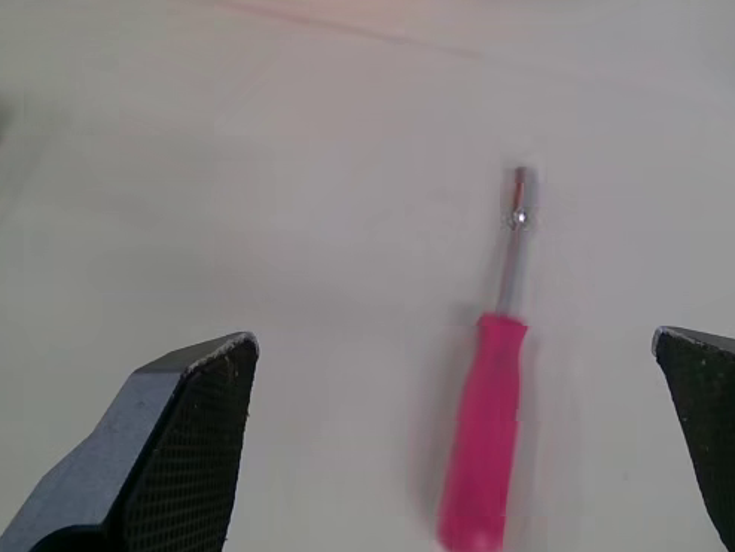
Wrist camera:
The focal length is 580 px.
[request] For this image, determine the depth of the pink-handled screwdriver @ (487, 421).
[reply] 18.8 cm.
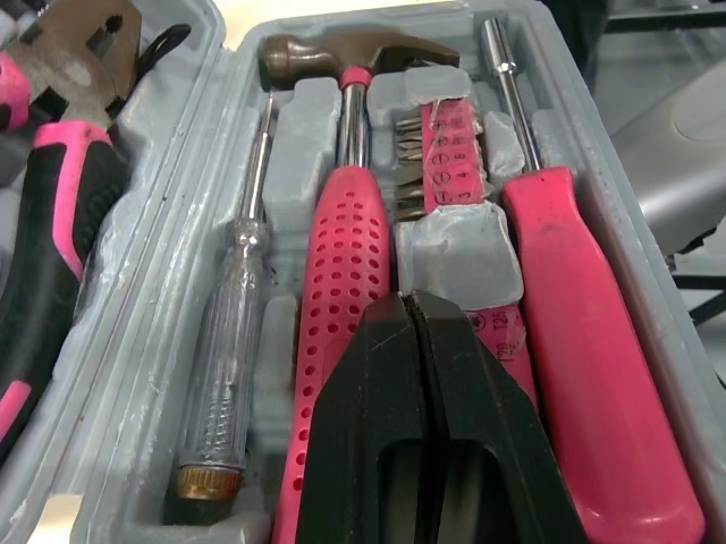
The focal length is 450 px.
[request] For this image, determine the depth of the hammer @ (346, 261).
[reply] 10.9 cm.
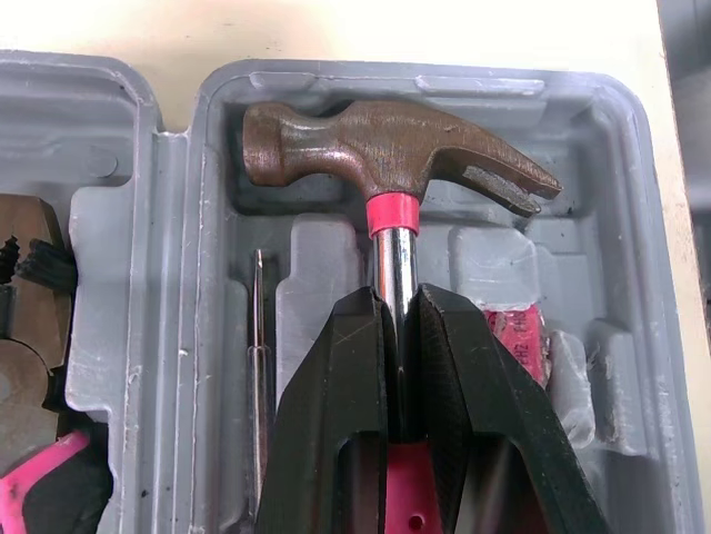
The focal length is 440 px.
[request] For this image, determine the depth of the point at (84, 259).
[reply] 10.0 cm.
